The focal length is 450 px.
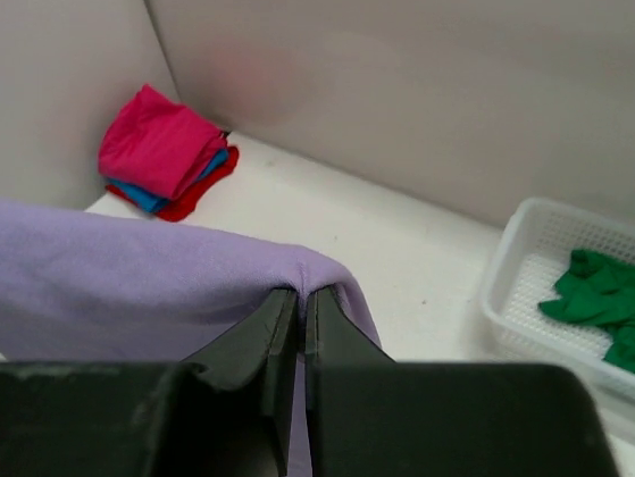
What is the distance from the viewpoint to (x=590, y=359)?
1.819ft

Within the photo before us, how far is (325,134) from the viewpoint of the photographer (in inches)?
35.71

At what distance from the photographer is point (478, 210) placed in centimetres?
83.7

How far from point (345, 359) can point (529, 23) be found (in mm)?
628

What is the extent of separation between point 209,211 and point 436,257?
462 mm

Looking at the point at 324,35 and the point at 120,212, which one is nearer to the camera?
the point at 324,35

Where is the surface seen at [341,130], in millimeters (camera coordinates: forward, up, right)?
(875, 214, 47)

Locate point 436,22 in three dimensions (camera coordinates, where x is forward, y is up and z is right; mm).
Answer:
(624, 307, 169)

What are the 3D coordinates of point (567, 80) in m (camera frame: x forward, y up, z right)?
(0.587, 0.213, 0.336)

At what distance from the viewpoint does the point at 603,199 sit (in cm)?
68.3

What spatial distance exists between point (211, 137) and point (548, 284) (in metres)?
0.709

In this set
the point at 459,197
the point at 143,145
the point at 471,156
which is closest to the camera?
the point at 471,156

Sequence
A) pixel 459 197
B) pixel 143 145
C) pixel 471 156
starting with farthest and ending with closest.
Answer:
pixel 143 145
pixel 459 197
pixel 471 156

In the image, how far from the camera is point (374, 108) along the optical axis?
793mm

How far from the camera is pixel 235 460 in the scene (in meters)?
0.061

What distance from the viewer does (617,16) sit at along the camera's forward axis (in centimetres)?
51.0

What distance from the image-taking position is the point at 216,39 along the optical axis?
2.876 feet

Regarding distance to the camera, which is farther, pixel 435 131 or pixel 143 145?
pixel 143 145

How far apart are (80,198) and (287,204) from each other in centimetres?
48.4

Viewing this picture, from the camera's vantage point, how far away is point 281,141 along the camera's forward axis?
3.280 ft

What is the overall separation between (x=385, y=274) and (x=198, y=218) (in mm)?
398

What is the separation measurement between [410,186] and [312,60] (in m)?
0.305

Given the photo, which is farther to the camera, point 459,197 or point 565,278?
point 459,197
